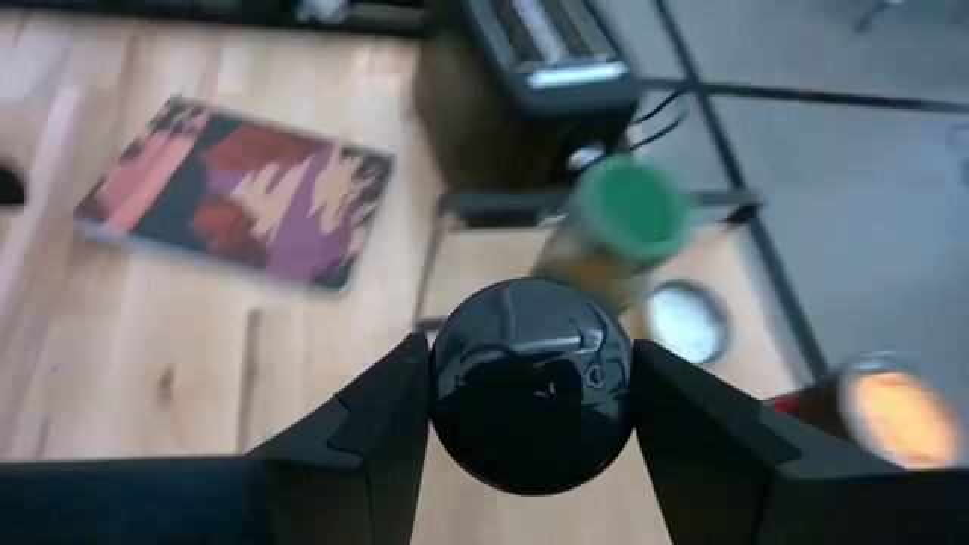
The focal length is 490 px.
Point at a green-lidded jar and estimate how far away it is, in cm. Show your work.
Position in the image: (621, 233)
Edges: (567, 206), (666, 258)
Apparent span = √((666 − 567)² + (258 − 206)²) = 112 px
Actual span ≈ 4.0 cm
Distance = focal length × actual span / apparent span = 490 × 4.0 / 112 = 17.5 cm
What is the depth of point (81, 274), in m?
0.374
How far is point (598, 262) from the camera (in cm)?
18.0
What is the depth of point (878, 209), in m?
1.760
